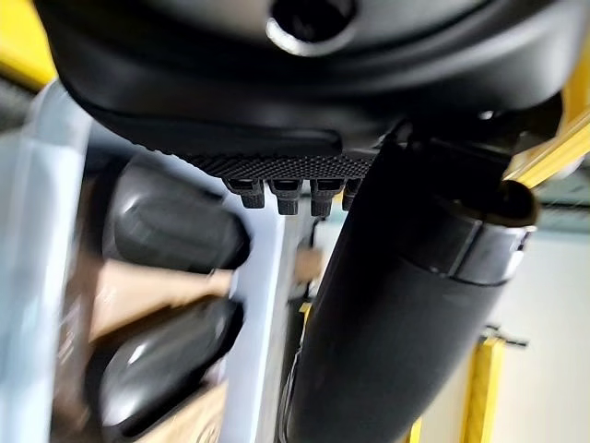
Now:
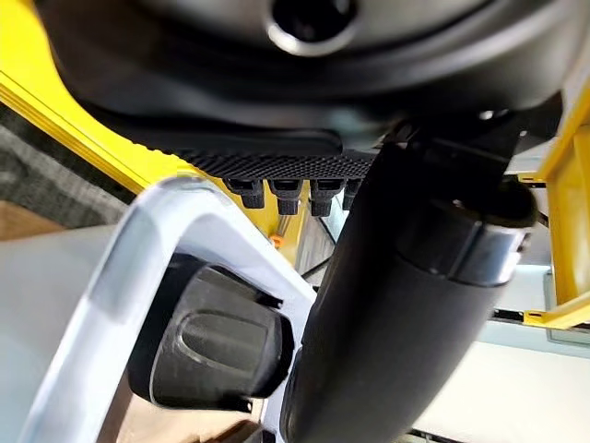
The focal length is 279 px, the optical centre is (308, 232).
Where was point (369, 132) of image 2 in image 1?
on the gripper
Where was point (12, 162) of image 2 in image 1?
out of view
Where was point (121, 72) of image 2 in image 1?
on the gripper
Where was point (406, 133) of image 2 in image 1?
on the gripper
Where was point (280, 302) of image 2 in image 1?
[222, 196]
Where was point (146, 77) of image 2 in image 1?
on the gripper
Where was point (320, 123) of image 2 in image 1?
on the gripper
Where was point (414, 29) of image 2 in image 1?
on the gripper
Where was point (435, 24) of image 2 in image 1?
on the gripper
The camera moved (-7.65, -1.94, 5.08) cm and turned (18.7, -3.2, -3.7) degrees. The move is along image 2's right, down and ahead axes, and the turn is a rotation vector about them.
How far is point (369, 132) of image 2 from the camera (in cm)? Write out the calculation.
Match in image 1: it moves with the camera, so can't triangulate
Estimated depth ~ 5.7 cm
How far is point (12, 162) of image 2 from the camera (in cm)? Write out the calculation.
Match in image 1: out of view, so can't triangulate
Estimated depth ~ 46.3 cm
